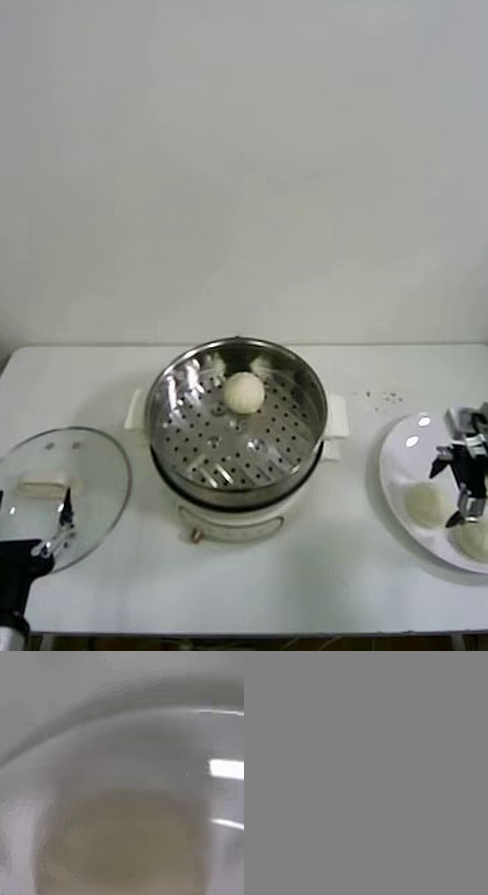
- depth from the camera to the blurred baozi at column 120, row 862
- 261 millimeters
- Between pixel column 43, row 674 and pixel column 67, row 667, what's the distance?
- 13 millimeters
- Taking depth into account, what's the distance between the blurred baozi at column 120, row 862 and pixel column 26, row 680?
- 108 millimeters
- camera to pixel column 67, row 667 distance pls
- 283 millimeters
